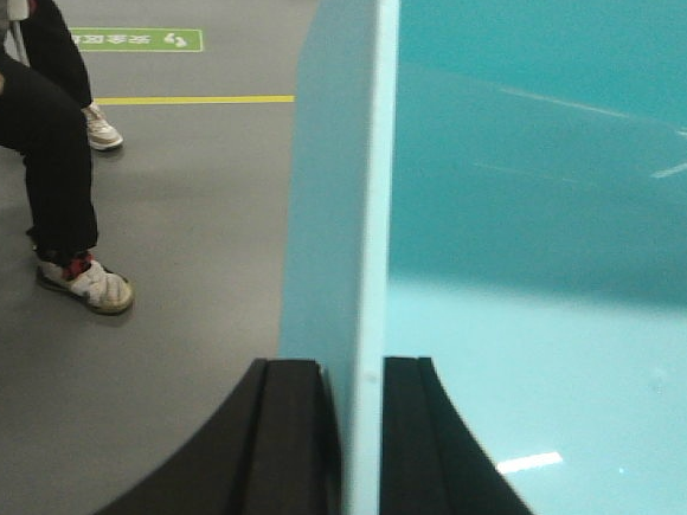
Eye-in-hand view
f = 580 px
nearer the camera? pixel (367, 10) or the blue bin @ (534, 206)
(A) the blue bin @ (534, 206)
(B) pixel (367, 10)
B
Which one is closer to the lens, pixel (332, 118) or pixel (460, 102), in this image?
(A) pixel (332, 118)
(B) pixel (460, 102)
A
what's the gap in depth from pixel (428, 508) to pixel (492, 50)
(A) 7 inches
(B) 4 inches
A
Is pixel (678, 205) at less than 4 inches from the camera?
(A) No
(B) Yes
A
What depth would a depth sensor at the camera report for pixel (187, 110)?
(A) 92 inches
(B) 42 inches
A
